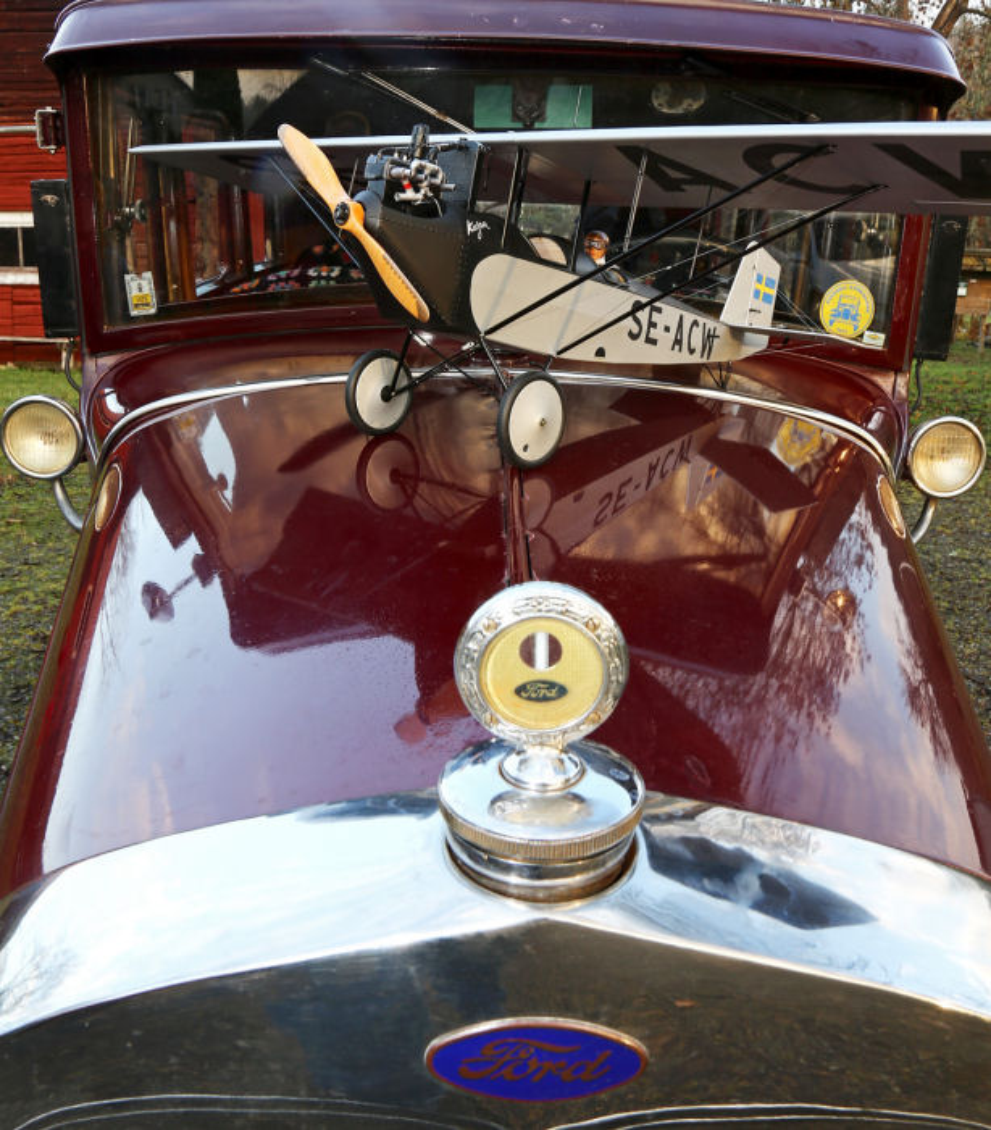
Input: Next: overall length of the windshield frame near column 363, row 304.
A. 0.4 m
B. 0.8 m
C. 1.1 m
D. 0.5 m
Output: C. 1.1 m
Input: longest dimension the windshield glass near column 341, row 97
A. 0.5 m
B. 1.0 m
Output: B. 1.0 m
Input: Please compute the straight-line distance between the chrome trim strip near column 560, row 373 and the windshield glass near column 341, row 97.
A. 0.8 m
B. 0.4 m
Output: B. 0.4 m
